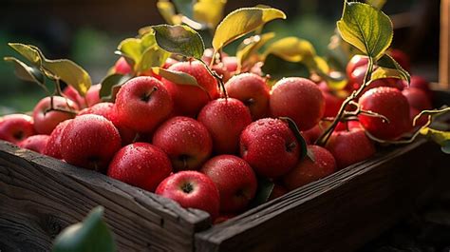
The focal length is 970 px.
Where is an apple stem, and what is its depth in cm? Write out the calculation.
Position in the image: (345, 104)
Edge pixels: (319, 145), (372, 58)
Size in the image = sqrt((372 - 319)^2 + (145 - 58)^2) = 102 px
Actual size ≈ 13.3 cm
Depth = focal length * actual size / size in the image = 970 * 13.3 / 102 = 126.5 cm
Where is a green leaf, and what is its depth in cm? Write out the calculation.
Position in the image: (243, 24)
Edge pixels: (213, 38), (278, 9)
Size in the image = sqrt((278 - 213)^2 + (38 - 9)^2) = 71 px
Actual size ≈ 9.0 cm
Depth = focal length * actual size / size in the image = 970 * 9.0 / 71 = 123.0 cm
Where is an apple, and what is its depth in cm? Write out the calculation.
Position in the image: (192, 191)
Edge pixels: (162, 181), (219, 202)
Size in the image = sqrt((219 - 162)^2 + (202 - 181)^2) = 61 px
Actual size ≈ 6.7 cm
Depth = focal length * actual size / size in the image = 970 * 6.7 / 61 = 106.5 cm
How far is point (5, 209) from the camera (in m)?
1.23
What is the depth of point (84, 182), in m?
1.11
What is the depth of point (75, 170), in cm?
114.2
